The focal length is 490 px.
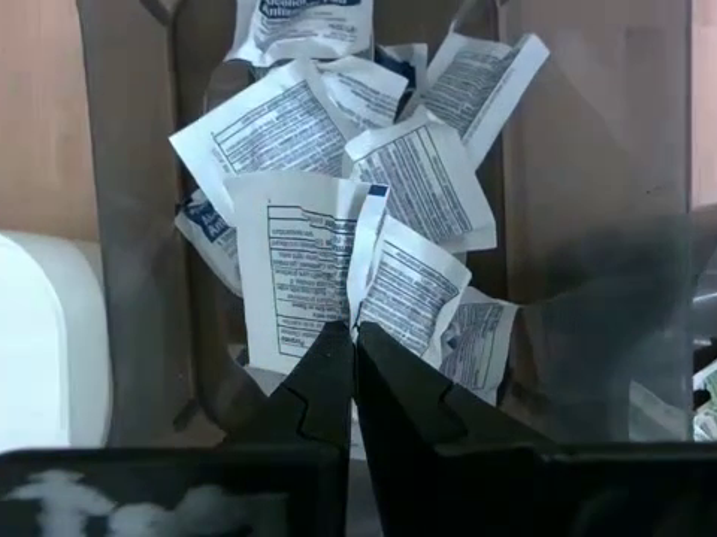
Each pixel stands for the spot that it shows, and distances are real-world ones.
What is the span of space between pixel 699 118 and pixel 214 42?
0.182 meters

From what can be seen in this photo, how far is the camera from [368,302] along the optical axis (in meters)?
0.135

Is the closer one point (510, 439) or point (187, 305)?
point (510, 439)

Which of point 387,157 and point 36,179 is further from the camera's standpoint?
point 36,179

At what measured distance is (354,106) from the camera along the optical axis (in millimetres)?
150

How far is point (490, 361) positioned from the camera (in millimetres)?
175

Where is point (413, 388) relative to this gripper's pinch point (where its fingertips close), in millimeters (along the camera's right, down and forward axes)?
(8, 0, -33)

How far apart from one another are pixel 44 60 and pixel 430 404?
0.191 metres

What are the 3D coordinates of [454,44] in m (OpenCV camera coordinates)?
(0.034, -0.081, 0.178)

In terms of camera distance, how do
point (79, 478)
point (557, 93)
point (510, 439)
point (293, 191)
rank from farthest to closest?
point (557, 93) > point (293, 191) > point (510, 439) > point (79, 478)

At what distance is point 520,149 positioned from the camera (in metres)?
0.180

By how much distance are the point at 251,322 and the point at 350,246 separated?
0.038 meters

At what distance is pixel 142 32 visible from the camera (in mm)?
157

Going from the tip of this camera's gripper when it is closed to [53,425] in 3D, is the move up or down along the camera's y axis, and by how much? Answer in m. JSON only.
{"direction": "down", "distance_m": 0.043}

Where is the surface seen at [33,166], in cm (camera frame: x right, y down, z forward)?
(-12.4, -3.9, 17.5)

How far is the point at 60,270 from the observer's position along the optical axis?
0.356 ft

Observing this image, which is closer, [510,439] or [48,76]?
[510,439]

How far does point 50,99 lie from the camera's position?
0.174m

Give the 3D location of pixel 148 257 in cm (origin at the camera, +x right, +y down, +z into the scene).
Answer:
(-6.9, -0.4, 15.5)

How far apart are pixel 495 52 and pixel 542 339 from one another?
0.099 m

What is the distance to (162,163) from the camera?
16.5 cm

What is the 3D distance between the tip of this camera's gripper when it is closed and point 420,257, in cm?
3.8

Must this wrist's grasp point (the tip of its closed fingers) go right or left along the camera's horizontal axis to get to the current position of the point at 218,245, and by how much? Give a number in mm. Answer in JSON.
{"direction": "left", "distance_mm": 51}

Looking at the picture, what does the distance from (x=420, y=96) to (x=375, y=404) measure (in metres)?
0.112

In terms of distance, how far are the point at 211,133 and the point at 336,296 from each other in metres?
0.064

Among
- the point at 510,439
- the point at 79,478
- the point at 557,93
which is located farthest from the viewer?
the point at 557,93

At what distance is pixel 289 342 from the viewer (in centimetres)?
13.8
